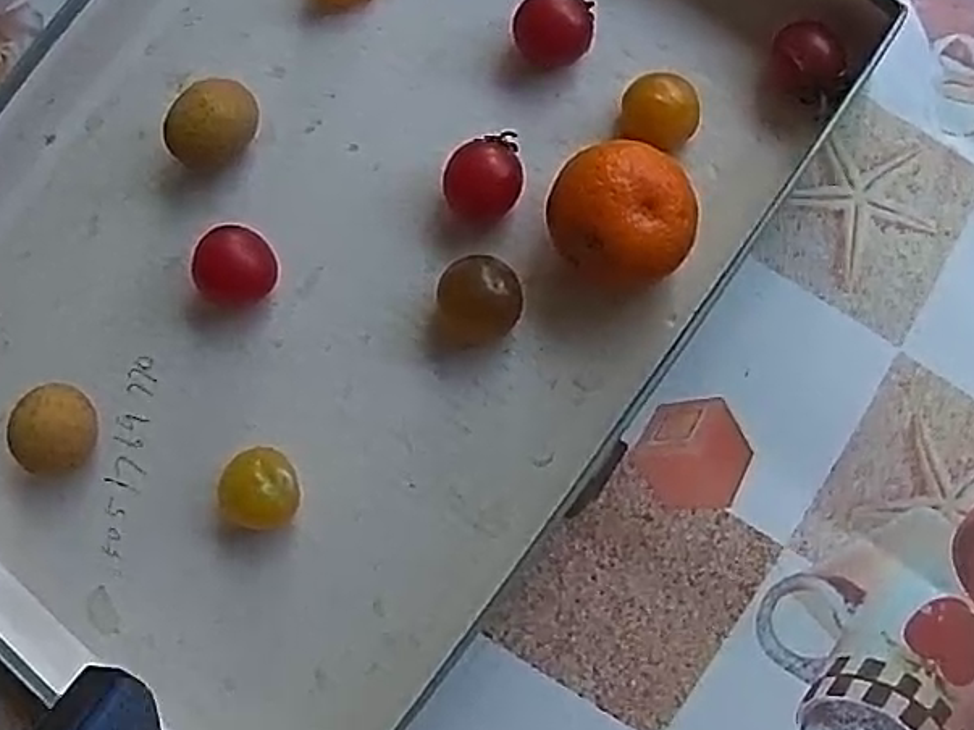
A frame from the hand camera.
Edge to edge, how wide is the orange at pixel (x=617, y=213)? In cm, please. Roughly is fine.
4 centimeters
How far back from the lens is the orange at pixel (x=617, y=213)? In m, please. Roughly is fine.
0.25 meters
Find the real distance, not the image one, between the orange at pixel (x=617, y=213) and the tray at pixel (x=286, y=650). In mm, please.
149 millimeters
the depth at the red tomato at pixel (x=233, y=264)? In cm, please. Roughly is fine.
26 centimeters
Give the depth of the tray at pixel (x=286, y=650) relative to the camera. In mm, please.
264 millimeters
